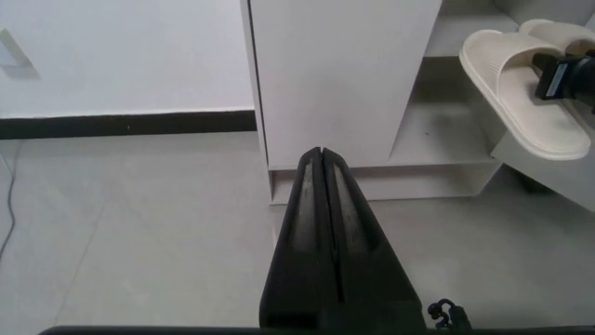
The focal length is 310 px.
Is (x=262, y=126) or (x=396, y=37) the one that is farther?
(x=262, y=126)

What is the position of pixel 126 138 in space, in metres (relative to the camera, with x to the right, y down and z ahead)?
(-0.414, -0.081, 0.745)

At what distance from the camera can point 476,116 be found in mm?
606

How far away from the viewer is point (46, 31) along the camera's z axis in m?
0.57

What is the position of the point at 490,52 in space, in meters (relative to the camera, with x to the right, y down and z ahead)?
(0.218, -0.132, 0.333)

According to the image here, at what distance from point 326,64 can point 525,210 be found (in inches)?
22.60

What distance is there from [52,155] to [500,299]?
3.278 ft

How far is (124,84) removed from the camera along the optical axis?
2.151 ft

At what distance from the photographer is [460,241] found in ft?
1.99

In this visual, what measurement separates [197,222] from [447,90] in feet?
1.99

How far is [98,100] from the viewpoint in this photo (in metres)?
0.68

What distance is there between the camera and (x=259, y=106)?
1.434 ft

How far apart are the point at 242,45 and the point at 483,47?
0.43 meters

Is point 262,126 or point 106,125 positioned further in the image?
point 106,125

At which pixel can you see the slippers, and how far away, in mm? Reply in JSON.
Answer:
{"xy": [507, 70], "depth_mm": 328}

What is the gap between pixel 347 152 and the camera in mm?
526

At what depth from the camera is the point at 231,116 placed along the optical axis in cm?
72.7

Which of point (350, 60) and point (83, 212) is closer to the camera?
point (350, 60)
